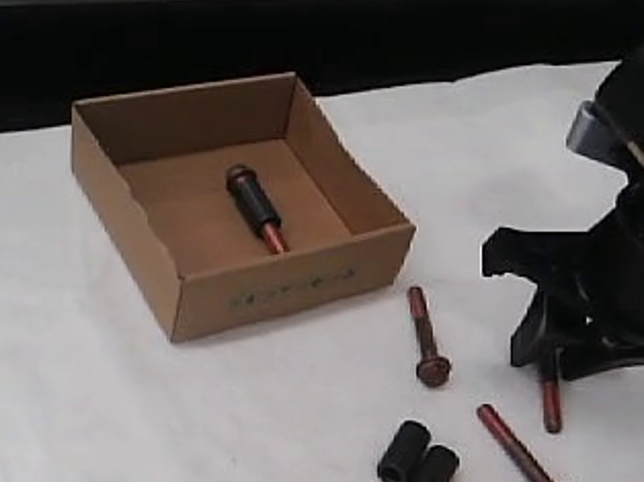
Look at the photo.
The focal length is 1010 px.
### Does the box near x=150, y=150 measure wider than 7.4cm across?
yes

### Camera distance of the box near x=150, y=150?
0.649m

